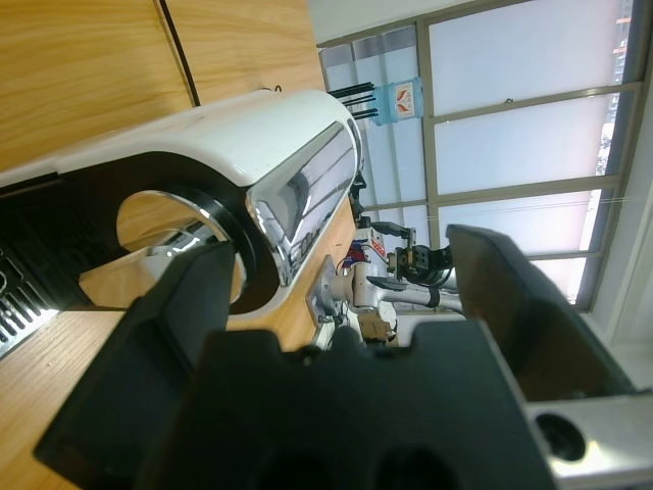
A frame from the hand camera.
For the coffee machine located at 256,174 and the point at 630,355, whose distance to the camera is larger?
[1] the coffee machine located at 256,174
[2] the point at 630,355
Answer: 2
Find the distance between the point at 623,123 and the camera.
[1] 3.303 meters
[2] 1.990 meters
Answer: 2
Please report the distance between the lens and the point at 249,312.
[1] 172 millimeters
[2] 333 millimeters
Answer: 1
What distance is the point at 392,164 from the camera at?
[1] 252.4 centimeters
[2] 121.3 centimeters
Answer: 1
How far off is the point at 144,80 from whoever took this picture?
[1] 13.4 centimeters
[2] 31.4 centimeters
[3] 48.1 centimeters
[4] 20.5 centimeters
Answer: 2
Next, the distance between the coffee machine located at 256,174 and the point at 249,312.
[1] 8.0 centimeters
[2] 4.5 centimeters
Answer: 1
